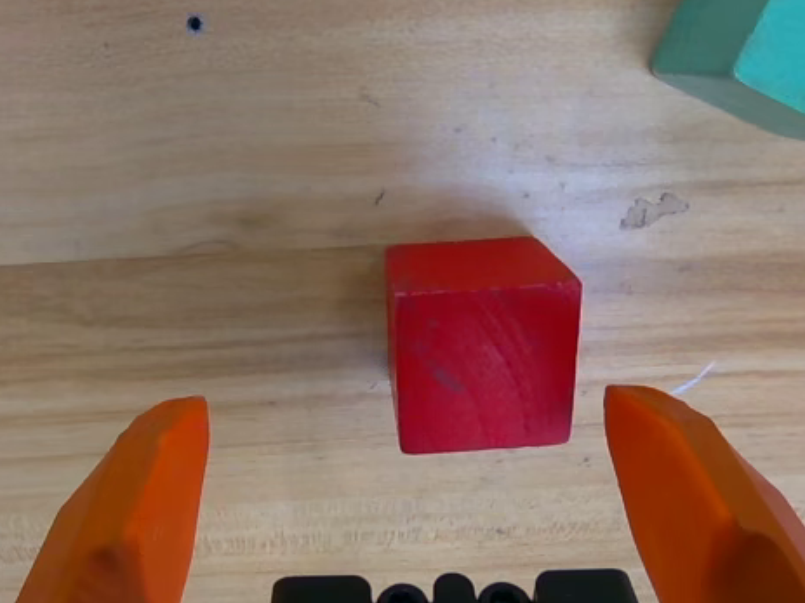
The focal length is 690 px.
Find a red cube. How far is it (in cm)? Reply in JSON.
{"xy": [482, 343], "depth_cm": 14.6}
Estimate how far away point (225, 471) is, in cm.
20.9
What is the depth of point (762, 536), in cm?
9.3
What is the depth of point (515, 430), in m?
0.156
